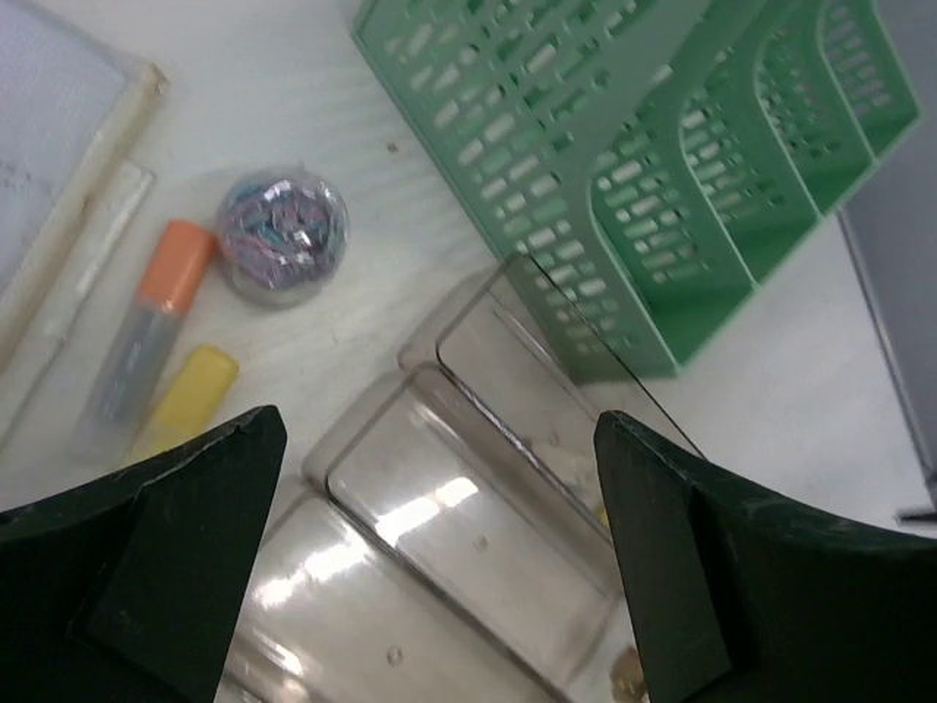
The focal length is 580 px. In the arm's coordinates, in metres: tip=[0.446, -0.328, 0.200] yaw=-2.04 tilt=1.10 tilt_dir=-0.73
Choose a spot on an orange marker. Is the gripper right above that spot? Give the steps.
Orange marker: pixel (112, 418)
Going straight down, the gripper lands at: (303, 432)
Offset right in the image ≈ -0.089 m
Offset up in the image ≈ 0.005 m
Image right, in the arm's axes = (cos(yaw), sin(yaw)) = (cos(-2.04), sin(-2.04)) = (-0.452, -0.892)
Image up, in the arm's axes = (-sin(yaw), cos(yaw)) = (0.892, -0.452)
Move = offset right × image right + offset up × image up = -0.089 × (-0.452, -0.892) + 0.005 × (0.892, -0.452) = (0.045, 0.077) m
Target = tip + move = (0.446, -0.328) + (0.045, 0.077) = (0.491, -0.251) m
Length of the move = √(0.045² + 0.077²) = 0.089 m
Lined up (within 0.02 m)? 0.089 ≥ 0.02, so no
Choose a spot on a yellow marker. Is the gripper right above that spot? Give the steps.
Yellow marker: pixel (183, 413)
Going straight down, the gripper lands at: (303, 432)
Offset right in the image ≈ -0.059 m
Offset up in the image ≈ 0.008 m
Image right, in the arm's axes = (cos(yaw), sin(yaw)) = (cos(-2.04), sin(-2.04)) = (-0.452, -0.892)
Image up, in the arm's axes = (-sin(yaw), cos(yaw)) = (0.892, -0.452)
Move = offset right × image right + offset up × image up = -0.059 × (-0.452, -0.892) + 0.008 × (0.892, -0.452) = (0.034, 0.049) m
Target = tip + move = (0.446, -0.328) + (0.034, 0.049) = (0.480, -0.279) m
Length of the move = √(0.034² + 0.049²) = 0.060 m
Lined up (within 0.02 m)? 0.060 ≥ 0.02, so no
